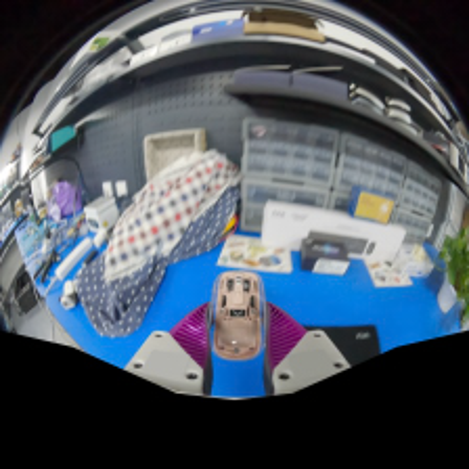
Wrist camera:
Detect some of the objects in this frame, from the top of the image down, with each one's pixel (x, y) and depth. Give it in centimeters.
- yellow box: [377, 208]; 42.9 cm
- polka dot cloth: [162, 212]; 45.0 cm
- sticker sheet: [239, 250]; 57.5 cm
- small black box: [323, 256]; 46.9 cm
- polka dot cloth: [118, 308]; 33.0 cm
- black mouse pad: [356, 344]; 27.5 cm

